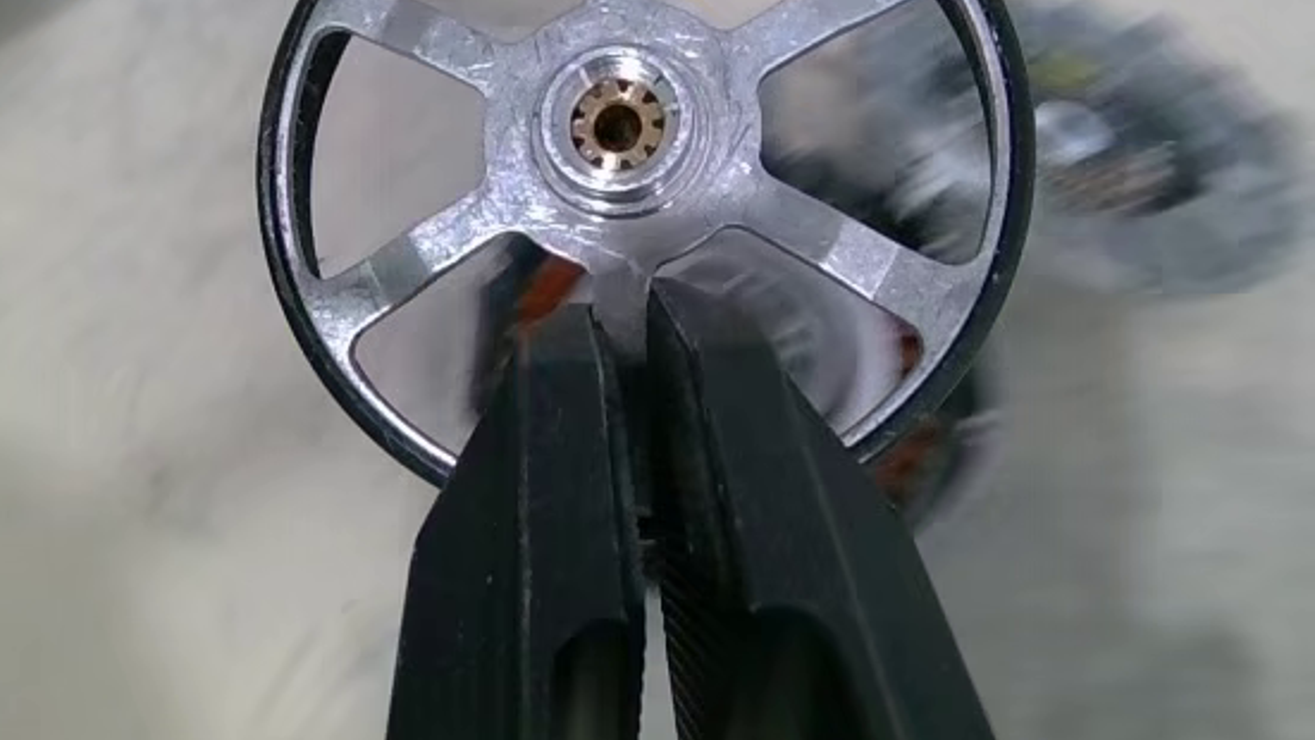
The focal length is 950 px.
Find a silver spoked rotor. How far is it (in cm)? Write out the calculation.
Pixel: (624, 122)
Endpoints: (264, 147), (1027, 108)
Size in pixels = √((1027 - 264)² + (147 - 108)²) = 764 px
Physical size ≈ 8.0 cm
Distance = focal length × physical size / size in pixels = 950 × 8.0 / 764 = 9.9 cm
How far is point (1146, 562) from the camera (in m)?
0.158
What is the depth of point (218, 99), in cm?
27.0
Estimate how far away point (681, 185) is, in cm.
9.8
